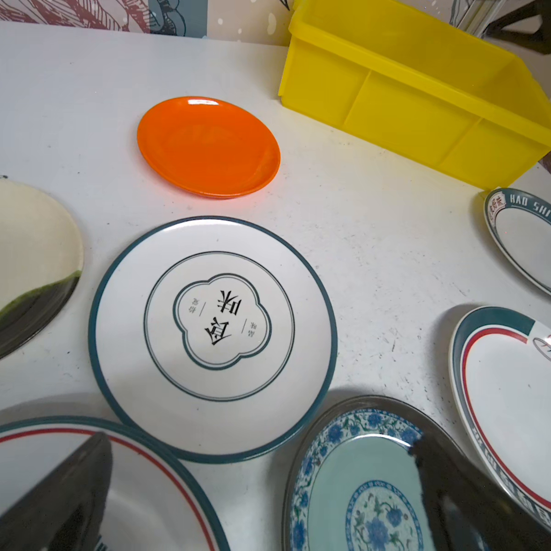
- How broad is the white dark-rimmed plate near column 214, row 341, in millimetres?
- 178 mm
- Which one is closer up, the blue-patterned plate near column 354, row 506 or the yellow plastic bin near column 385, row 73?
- the blue-patterned plate
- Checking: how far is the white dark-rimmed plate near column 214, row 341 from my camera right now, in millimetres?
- 235 mm
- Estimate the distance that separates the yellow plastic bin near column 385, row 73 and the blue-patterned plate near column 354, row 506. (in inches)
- 16.2 in
